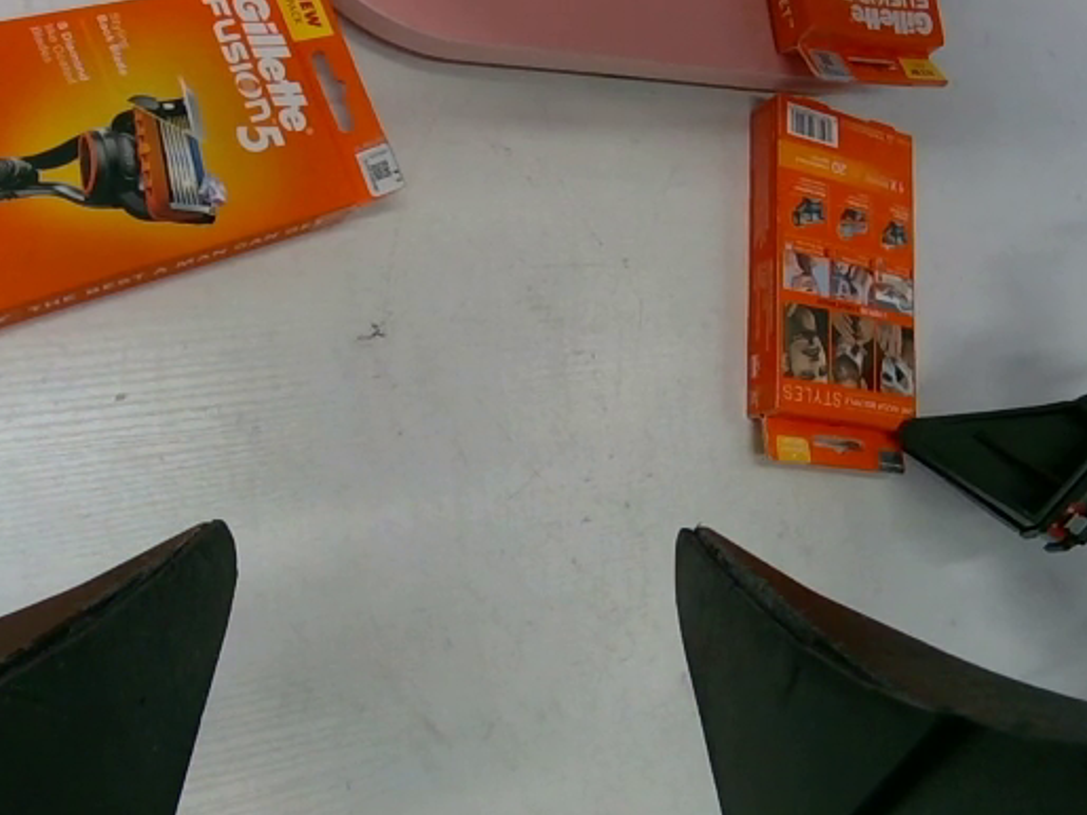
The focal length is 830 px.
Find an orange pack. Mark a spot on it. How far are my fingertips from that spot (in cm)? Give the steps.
Where the fingertips would meet: pixel (457, 540), depth ≈ 14.9 cm
Orange pack: pixel (17, 169), depth ≈ 29.4 cm
Ahead = object depth - fingertip depth = 29.4 - 14.9 = 14.5 cm
Right of the fingertips ≈ -16.2 cm
Down from the fingertips ≈ -11.5 cm
Straight-line distance = √(ahead² + right² + down²) = √(14.5² + (-16.2)² + (-11.5)²) = 24.6 cm
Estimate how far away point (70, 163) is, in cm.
30.1
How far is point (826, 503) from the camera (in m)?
0.46
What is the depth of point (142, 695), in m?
0.11
